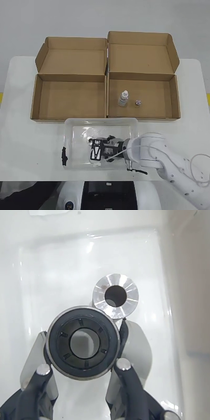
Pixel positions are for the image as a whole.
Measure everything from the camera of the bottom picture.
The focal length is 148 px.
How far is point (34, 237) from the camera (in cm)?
16.7
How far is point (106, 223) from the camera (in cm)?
15.9
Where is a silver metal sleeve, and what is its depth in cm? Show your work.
Location: (116, 298)
Edge pixels: (97, 282), (135, 308)
Apparent size = √((135 - 97)² + (308 - 282)²) = 46 px
Real size ≈ 3.8 cm
Distance = focal length · real size / apparent size = 148 · 3.8 / 46 = 12.2 cm
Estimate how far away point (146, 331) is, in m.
0.169
